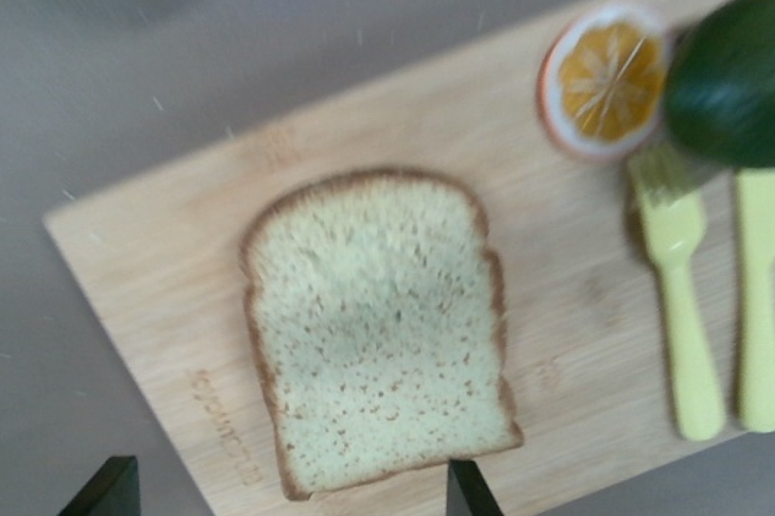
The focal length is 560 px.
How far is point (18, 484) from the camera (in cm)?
27.7
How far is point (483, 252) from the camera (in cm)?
23.9
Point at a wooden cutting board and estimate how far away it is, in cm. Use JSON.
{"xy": [149, 247], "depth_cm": 23.3}
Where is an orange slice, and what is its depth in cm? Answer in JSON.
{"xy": [602, 74], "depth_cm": 22.5}
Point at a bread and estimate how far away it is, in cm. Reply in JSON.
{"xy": [375, 310], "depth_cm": 24.3}
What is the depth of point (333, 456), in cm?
25.8
